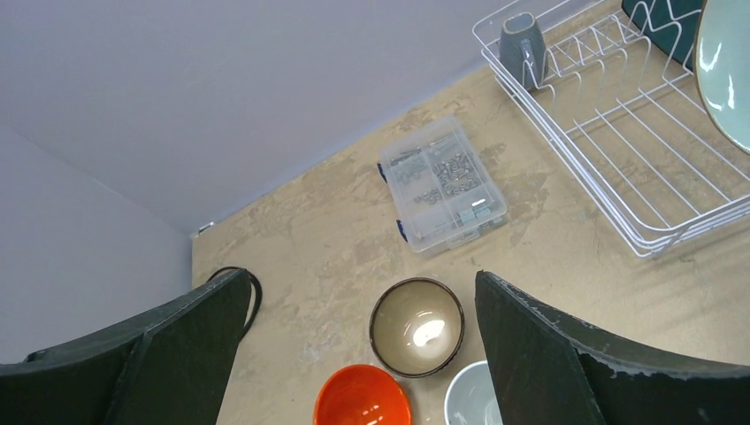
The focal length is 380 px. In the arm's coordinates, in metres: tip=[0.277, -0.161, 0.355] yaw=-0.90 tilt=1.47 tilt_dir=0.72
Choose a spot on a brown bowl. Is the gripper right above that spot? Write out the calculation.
Brown bowl: at (417, 312)
Going straight down, the gripper lands at: (504, 409)
Gap right in the image: about -0.082 m
Gap up in the image: about 0.111 m
Image right, in the arm's axes = (cos(yaw), sin(yaw)) = (cos(-0.90), sin(-0.90)) = (0.622, -0.783)
Image up, in the arm's axes = (-sin(yaw), cos(yaw)) = (0.783, 0.622)
Move = gap right * image right + gap up * image up = -0.082 * (0.622, -0.783) + 0.111 * (0.783, 0.622) = (0.036, 0.133) m
Target = tip + move = (0.277, -0.161) + (0.036, 0.133) = (0.313, -0.028) m
Distance to move = sqrt(0.036^2 + 0.133^2) = 0.138 m
Lined up (within 0.02 m)? 0.138 >= 0.02, so no
